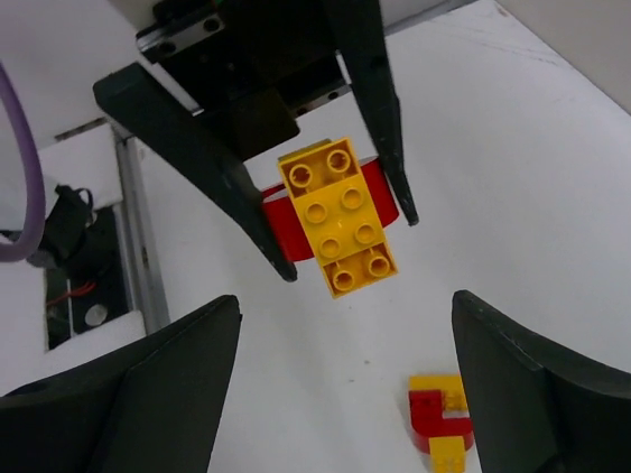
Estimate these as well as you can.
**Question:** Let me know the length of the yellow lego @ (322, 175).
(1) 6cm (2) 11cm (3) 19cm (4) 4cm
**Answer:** (1)

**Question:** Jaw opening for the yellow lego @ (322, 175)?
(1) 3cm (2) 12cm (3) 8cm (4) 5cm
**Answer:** (1)

